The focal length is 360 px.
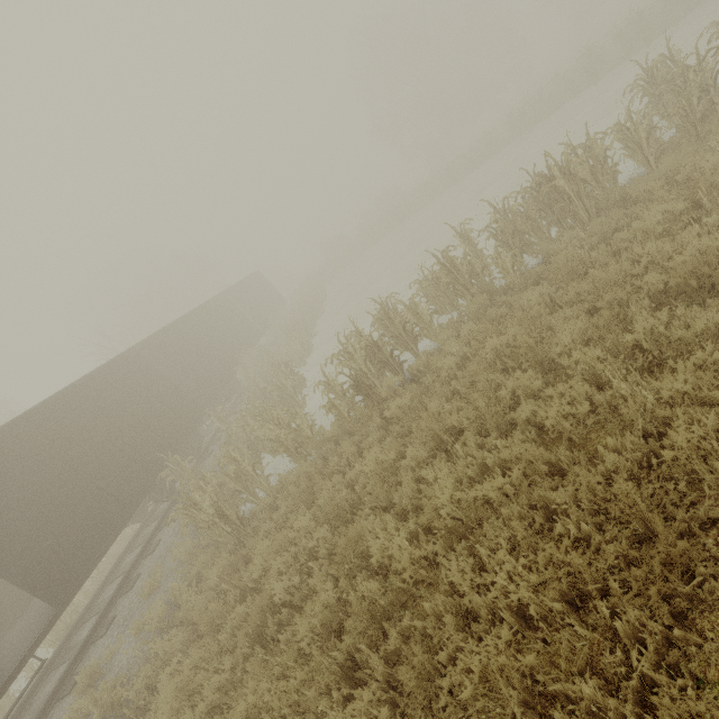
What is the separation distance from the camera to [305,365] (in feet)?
58.5

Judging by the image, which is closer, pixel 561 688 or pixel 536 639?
pixel 561 688

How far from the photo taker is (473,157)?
26.8 metres

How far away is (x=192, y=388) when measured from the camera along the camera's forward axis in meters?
15.3

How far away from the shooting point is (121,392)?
11820 millimetres

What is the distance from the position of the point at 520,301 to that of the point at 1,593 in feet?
47.2

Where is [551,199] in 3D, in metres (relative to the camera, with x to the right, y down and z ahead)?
(4.67, -3.91, 8.77)

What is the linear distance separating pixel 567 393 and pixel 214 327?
18161mm

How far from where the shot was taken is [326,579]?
17.1 feet

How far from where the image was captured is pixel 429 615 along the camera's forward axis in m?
3.75

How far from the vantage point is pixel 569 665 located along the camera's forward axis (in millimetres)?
2977

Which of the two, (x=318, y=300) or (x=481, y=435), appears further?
(x=318, y=300)

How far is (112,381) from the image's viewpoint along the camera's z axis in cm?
1177

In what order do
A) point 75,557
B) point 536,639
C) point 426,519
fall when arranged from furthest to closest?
point 75,557 > point 426,519 > point 536,639

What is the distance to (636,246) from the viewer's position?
217 inches

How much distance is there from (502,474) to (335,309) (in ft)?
71.4

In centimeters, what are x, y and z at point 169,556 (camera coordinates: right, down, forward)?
(-482, 499, 910)

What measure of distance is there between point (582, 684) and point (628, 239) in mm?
6796

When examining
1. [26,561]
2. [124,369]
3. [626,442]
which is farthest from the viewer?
[124,369]

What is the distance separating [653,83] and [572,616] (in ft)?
41.1

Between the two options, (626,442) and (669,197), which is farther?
(669,197)

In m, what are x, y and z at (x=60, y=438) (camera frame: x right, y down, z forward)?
(-7.79, 2.06, 9.36)
